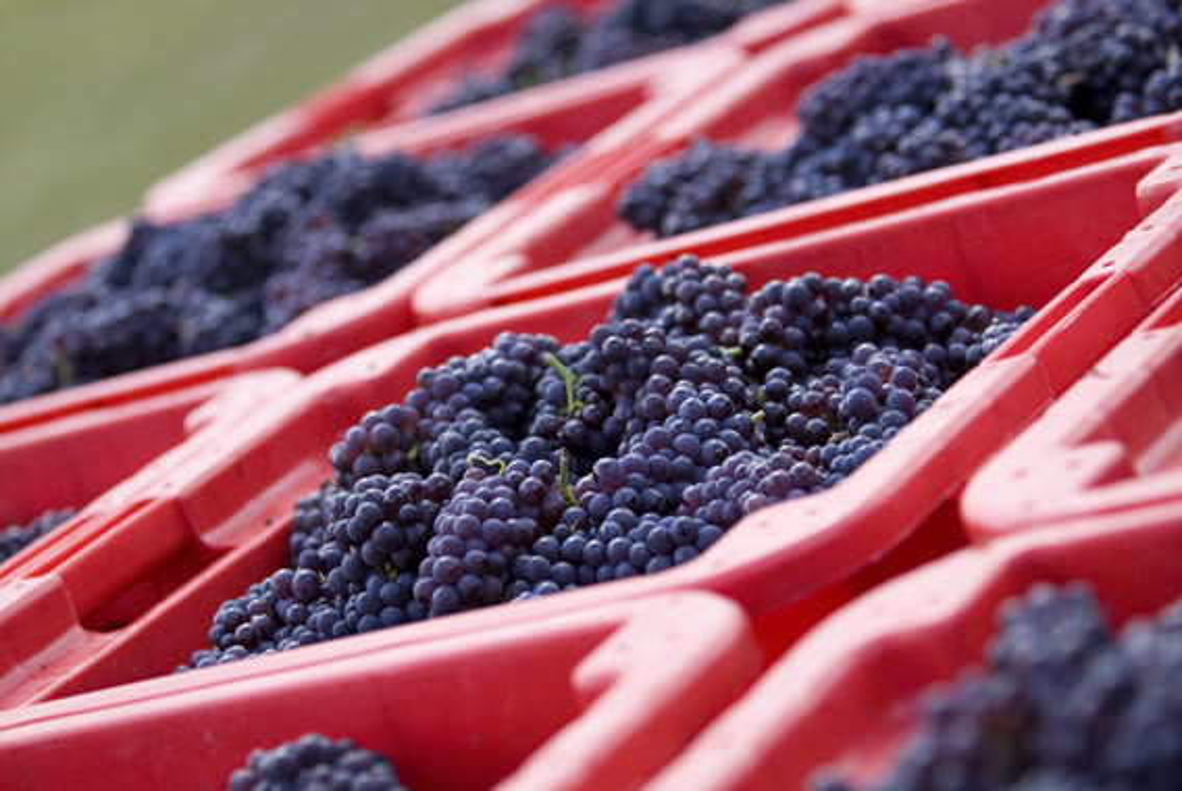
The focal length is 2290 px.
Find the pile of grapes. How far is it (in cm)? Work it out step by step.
Location: (606, 450)
Edges: (182, 669), (1031, 313)
Size in the image = √((1031 − 182)² + (669 − 313)²) = 921 px
Actual size ≈ 46.0 cm
Distance = focal length × actual size / size in the image = 2290 × 46.0 / 921 = 114.4 cm
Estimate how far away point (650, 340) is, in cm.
117.2
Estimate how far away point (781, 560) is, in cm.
93.9
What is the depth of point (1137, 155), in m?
1.219
